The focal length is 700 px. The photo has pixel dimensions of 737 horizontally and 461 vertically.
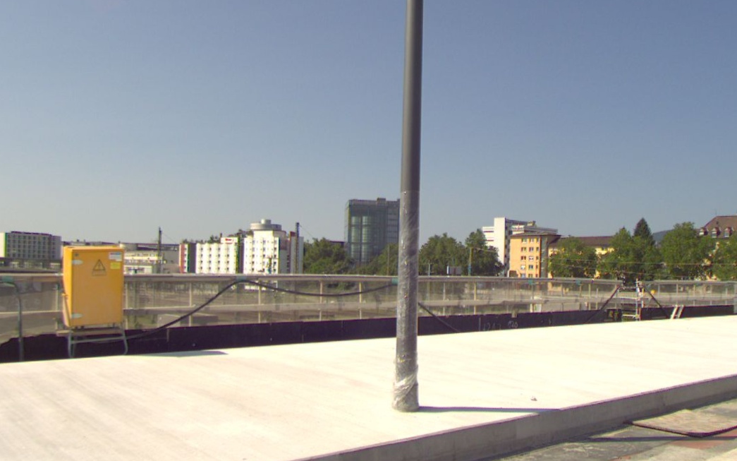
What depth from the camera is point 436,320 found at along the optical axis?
1446 centimetres

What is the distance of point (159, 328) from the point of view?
414 inches

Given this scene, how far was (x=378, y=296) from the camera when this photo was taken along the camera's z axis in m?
13.3

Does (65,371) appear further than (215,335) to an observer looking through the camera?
No

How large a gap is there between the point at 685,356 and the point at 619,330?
147 inches

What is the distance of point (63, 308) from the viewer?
9.68 metres

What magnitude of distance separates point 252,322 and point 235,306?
38 cm

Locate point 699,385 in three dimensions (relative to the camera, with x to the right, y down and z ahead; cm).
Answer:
(422, 189, 881)

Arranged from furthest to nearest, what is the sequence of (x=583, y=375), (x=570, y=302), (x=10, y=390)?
(x=570, y=302), (x=583, y=375), (x=10, y=390)

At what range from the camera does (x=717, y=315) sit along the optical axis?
2020cm

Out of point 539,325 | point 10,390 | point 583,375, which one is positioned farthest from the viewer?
point 539,325

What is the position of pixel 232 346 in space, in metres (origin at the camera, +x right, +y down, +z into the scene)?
(-2.05, 1.69, 10.46)

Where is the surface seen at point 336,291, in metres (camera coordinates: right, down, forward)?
(-0.59, 1.07, 12.69)

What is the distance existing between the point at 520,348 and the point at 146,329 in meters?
5.92

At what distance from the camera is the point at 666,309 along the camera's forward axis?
20.8 meters

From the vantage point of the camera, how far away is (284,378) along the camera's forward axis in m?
7.85

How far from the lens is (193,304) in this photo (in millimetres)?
10985

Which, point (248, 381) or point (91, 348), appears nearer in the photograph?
point (248, 381)

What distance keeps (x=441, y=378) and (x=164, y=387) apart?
3196 mm

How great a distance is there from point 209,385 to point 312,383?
43.8 inches

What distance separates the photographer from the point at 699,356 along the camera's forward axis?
1103 cm

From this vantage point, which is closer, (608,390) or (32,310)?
(608,390)

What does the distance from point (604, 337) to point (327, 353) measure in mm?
6140
